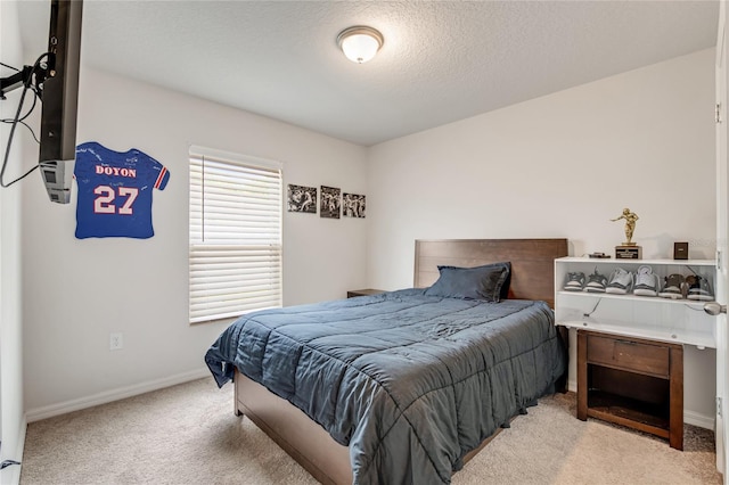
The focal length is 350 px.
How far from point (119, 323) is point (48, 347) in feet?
1.37

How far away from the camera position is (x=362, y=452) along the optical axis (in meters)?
1.27

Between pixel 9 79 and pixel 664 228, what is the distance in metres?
3.59

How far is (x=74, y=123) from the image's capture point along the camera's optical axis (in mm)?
1144

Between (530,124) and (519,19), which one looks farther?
(530,124)

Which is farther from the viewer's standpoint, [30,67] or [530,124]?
[530,124]

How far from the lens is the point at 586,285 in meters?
2.60

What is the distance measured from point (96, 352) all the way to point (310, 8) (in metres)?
2.80

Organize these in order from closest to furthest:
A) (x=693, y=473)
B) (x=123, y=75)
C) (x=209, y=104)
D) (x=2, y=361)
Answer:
1. (x=2, y=361)
2. (x=693, y=473)
3. (x=123, y=75)
4. (x=209, y=104)

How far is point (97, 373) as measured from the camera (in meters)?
2.61

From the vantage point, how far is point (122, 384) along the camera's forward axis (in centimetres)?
271

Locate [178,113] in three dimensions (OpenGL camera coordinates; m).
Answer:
(-1.61, 1.12, -3.02)

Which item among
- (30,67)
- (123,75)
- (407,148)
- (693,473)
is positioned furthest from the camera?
(407,148)

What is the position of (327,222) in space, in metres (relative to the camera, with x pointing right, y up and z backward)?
(-0.44, 0.24, -4.19)

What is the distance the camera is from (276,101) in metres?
3.19

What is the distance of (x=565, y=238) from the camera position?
2.93 meters

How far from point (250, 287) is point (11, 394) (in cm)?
188

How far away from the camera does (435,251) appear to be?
380 centimetres

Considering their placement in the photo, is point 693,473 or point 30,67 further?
point 693,473

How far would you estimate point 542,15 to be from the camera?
6.54 ft

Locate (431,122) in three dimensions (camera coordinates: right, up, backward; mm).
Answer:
(712, 1283, -3732)

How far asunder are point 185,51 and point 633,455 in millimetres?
3719

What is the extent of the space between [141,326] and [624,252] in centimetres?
369
